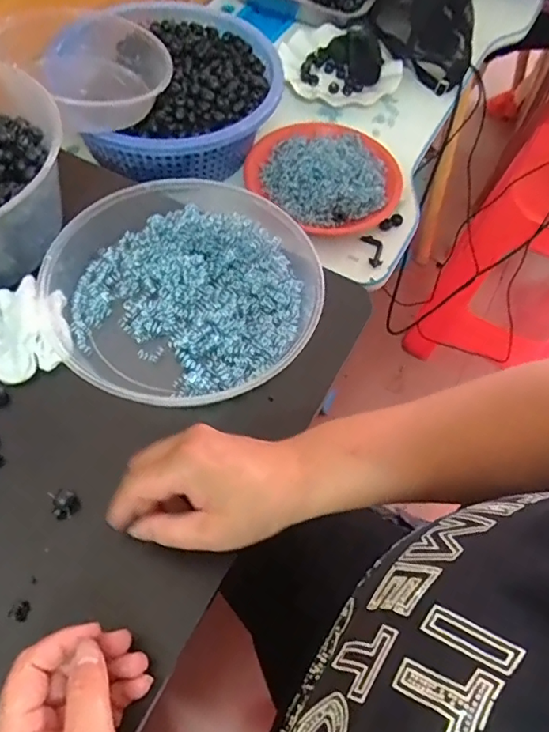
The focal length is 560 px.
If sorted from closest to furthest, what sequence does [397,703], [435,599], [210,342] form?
[397,703], [435,599], [210,342]

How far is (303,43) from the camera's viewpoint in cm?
86.3

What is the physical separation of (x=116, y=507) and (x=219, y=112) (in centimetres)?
46.5

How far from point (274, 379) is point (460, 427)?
0.491ft

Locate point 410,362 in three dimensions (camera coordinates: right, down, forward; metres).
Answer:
(0.328, -0.009, 1.339)

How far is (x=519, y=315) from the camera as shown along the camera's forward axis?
1642 mm

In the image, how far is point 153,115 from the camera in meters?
0.64

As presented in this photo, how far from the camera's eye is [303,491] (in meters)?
0.35

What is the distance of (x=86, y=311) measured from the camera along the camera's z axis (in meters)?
0.47

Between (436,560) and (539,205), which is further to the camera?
(539,205)

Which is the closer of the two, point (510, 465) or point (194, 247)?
point (510, 465)

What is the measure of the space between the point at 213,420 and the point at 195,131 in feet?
1.18

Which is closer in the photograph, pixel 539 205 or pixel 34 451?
pixel 34 451

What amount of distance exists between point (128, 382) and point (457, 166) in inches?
44.57

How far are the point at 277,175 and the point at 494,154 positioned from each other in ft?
3.56

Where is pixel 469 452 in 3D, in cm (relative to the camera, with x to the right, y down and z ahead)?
(12.7, 5.7, 36.4)

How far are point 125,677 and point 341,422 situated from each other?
0.669ft

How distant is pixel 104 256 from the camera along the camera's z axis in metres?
0.50

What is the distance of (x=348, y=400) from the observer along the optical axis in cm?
132.2

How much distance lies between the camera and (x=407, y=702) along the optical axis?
21.7cm

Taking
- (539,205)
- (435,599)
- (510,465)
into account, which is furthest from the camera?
(539,205)

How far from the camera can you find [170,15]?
0.72m

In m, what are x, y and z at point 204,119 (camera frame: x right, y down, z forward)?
(-0.079, -0.277, 0.626)
